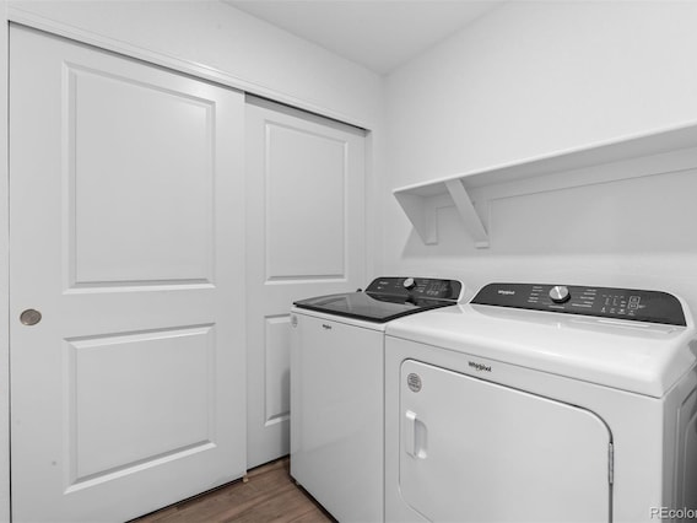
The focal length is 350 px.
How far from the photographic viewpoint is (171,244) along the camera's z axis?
62.6 inches

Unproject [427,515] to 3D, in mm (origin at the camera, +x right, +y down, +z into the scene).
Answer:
(252, 810, 1123)

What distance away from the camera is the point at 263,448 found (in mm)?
1903

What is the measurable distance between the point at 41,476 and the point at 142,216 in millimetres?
1089

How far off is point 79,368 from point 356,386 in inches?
44.3

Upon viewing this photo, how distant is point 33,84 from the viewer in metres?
1.27

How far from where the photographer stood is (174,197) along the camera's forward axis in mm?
1598

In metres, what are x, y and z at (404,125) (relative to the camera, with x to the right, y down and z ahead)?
(0.36, -0.88, 2.26)

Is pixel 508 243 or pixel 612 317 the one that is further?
pixel 508 243

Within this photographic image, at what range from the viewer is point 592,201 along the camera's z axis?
1.48m

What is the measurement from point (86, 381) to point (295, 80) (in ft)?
5.90

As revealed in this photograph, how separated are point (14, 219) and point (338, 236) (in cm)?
152

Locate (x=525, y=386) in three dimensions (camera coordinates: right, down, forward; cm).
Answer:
(44, 31, 89)

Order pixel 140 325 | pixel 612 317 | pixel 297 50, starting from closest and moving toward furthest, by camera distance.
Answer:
pixel 612 317 → pixel 140 325 → pixel 297 50

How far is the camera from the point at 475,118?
1.86 meters

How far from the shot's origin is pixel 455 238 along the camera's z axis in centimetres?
197

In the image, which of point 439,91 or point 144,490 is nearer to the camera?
point 144,490

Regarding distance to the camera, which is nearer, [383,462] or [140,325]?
[383,462]

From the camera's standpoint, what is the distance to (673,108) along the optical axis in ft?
4.17

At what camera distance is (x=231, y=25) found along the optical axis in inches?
67.9

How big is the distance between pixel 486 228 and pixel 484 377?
1.04 m

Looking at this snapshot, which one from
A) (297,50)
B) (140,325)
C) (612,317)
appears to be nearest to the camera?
(612,317)

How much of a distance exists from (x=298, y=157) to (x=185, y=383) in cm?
135
